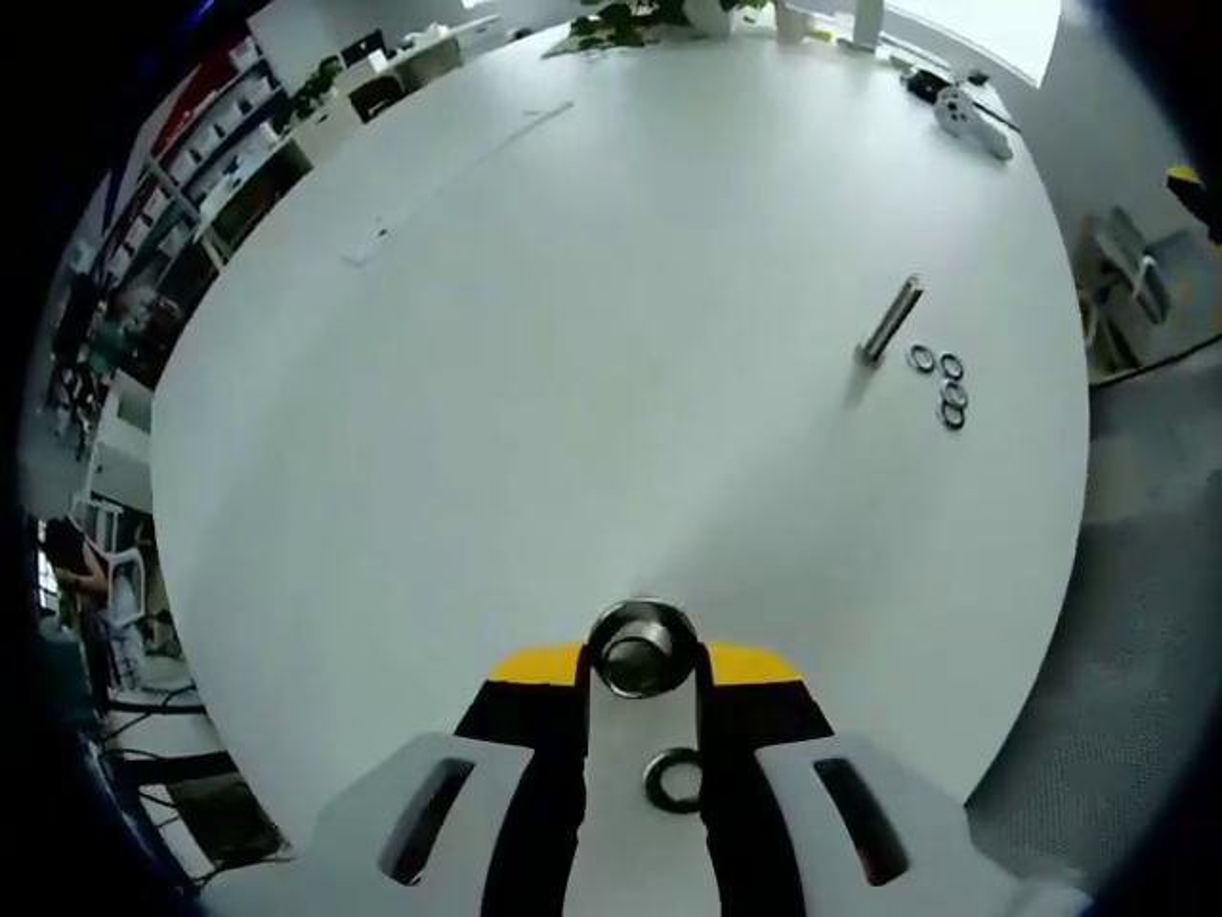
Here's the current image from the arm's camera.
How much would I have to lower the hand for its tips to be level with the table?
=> About 37mm.
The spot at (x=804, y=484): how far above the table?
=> About 0mm.
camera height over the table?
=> About 170mm.
